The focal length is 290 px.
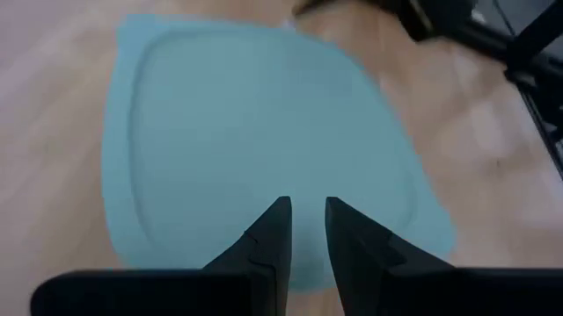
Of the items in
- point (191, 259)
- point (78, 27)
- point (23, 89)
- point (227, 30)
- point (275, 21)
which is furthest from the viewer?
point (275, 21)

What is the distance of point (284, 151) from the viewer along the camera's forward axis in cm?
23.0

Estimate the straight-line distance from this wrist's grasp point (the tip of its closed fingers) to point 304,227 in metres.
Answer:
0.09

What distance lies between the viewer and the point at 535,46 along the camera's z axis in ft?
1.49

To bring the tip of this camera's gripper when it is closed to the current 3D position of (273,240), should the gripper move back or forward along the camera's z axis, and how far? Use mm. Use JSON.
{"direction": "back", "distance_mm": 40}

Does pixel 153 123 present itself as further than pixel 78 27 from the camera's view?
No

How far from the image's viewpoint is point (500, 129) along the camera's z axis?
363 mm

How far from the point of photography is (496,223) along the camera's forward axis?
266 millimetres

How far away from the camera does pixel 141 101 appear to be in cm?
21.5

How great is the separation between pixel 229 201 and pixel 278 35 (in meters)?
0.21

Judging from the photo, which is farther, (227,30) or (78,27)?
(227,30)

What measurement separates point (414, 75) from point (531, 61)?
0.876 ft

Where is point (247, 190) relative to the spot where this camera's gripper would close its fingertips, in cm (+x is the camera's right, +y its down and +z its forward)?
(-3.5, 0.2, 9.0)

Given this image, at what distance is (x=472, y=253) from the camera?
239mm

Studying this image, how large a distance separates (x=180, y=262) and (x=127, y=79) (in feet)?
0.49

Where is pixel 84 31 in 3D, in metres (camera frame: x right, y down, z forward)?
(-0.171, -0.111, 0.241)

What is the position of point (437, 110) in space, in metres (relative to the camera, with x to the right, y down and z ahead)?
(0.186, -0.061, 0.342)

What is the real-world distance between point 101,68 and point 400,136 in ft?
0.91

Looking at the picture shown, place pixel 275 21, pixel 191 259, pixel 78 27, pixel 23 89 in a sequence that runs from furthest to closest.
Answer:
pixel 275 21 → pixel 78 27 → pixel 23 89 → pixel 191 259

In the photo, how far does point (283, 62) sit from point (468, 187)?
0.738 ft

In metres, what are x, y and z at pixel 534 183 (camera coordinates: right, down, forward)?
(0.286, 0.026, 0.321)

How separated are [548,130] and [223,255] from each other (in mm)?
518

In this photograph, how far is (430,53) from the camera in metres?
0.42

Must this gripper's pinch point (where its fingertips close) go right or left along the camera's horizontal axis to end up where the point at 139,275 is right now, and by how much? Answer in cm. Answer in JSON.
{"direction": "left", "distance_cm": 2.8}

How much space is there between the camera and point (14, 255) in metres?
0.14

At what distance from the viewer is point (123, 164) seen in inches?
7.31
